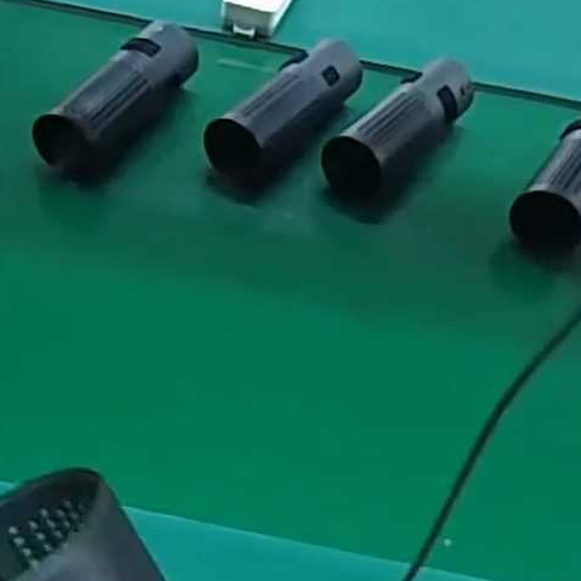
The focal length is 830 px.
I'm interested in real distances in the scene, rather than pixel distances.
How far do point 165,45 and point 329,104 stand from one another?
145 mm

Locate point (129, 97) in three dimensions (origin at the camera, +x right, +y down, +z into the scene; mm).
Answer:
(-125, -150, 641)

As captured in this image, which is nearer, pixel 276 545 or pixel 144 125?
pixel 276 545

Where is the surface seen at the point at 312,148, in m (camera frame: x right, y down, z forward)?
(0.018, -0.117, 0.686)

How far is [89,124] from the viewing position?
2.007 ft

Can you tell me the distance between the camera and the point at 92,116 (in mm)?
615

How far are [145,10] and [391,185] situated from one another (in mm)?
374

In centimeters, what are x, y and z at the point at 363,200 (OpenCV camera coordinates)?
(5.7, -7.0, 65.1)

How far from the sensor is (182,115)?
2.426ft

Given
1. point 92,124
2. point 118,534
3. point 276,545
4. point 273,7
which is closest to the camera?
point 118,534

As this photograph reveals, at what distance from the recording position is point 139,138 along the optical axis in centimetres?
66.8

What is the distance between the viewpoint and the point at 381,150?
638 millimetres

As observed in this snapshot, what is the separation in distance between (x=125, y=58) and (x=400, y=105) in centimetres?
22.5

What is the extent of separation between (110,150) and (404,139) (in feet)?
0.756

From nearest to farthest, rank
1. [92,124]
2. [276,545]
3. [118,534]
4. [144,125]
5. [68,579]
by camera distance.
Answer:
[68,579], [118,534], [276,545], [92,124], [144,125]

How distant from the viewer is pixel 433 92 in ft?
2.299

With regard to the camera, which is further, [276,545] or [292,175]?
[292,175]

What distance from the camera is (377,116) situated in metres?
0.657

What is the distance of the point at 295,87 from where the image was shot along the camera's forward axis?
676 millimetres

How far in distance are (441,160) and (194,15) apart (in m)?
0.314

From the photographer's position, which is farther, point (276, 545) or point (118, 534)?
point (276, 545)

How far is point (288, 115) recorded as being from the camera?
2.174ft

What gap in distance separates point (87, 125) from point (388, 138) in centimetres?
23.0
